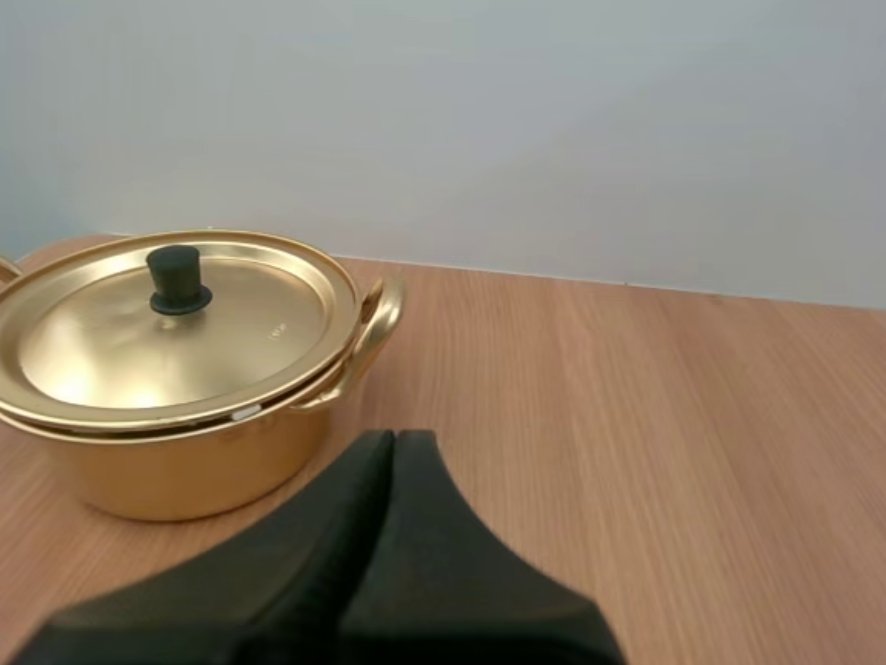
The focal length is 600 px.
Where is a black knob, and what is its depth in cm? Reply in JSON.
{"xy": [180, 293], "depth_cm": 25.5}
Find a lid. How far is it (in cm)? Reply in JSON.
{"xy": [169, 328], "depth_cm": 24.8}
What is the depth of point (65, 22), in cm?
40.2
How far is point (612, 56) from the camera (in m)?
0.400
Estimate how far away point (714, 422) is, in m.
0.351
